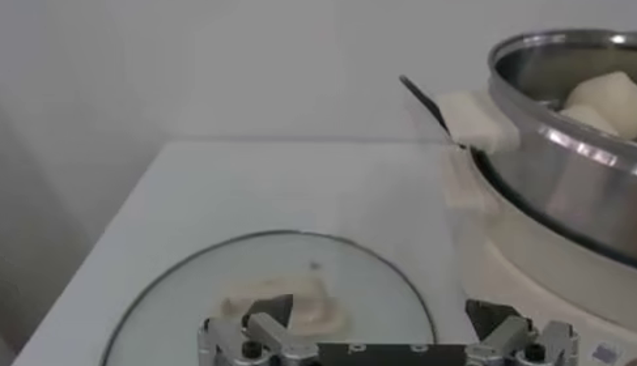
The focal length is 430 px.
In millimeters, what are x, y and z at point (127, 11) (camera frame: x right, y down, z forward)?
(-246, -222, 590)

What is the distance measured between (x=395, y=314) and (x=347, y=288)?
56mm

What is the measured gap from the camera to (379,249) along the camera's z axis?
480 mm

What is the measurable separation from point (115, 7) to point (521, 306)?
1.952 feet

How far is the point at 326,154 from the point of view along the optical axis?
644 millimetres

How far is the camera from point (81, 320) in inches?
16.00

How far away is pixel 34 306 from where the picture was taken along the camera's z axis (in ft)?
2.92

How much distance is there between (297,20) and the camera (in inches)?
23.07

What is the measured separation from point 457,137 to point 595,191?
0.10 metres

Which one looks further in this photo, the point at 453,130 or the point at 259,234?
the point at 259,234

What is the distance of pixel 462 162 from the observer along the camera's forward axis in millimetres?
375

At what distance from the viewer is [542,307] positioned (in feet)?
1.03

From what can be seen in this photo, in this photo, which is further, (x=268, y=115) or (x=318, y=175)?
(x=268, y=115)

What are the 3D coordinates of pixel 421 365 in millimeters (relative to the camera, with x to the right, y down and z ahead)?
(37, 65, 147)

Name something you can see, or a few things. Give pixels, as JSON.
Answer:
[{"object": "glass lid", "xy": [187, 286]}]

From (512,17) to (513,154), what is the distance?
35.9 centimetres

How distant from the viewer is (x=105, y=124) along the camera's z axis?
675mm

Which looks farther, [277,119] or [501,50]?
[277,119]
